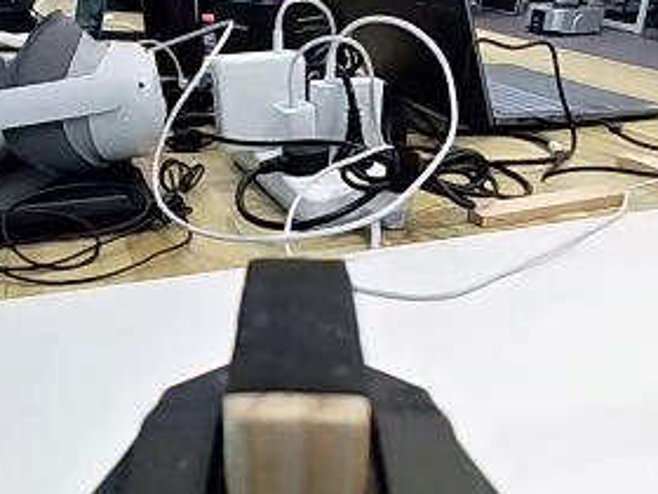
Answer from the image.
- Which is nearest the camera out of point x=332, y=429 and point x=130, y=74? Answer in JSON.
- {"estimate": "point x=332, y=429"}
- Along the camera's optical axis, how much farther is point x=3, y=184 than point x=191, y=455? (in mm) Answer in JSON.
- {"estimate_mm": 493}
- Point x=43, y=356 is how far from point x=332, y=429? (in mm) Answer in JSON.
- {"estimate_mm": 351}
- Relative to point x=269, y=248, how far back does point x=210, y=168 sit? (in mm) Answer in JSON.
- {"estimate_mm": 175}
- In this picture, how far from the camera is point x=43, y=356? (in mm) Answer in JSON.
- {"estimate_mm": 377}
